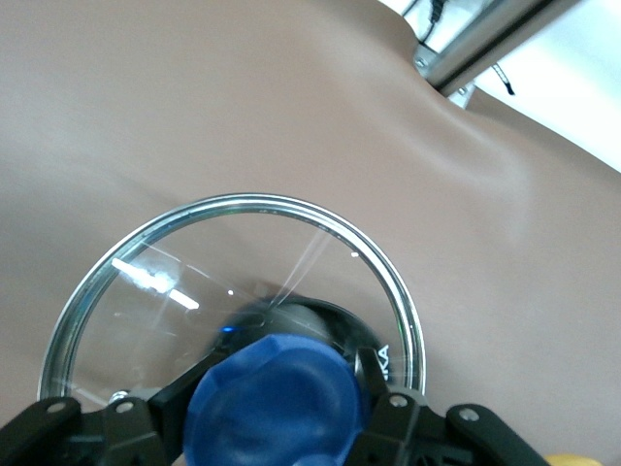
Question: depth of point x=61, y=366
Answer: 6.3 in

Question: Of the two, point x=255, y=366 and point x=24, y=368, which one is farther back?
Answer: Point x=24, y=368

Question: Please determine how far apart point x=504, y=159 and point x=61, y=366 are.
Answer: 18.2 in

Question: Please determine how far apart point x=24, y=368 and point x=376, y=119 are.
Answer: 16.5 in

Question: Can you tell how much farther the camera is from point x=504, y=159 than from point x=176, y=126?
Answer: 2.9 in

